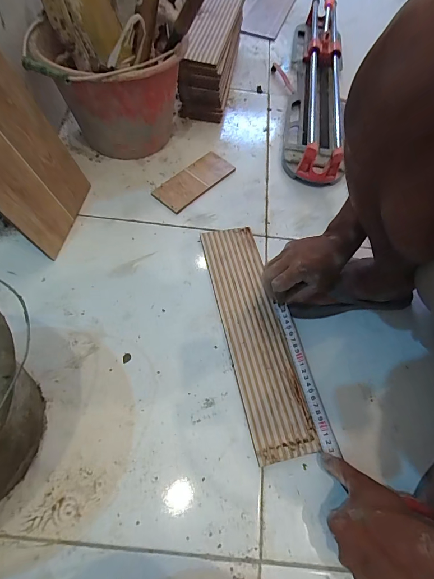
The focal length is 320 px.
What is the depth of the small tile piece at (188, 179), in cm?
67.5
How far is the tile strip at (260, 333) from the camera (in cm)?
51.9
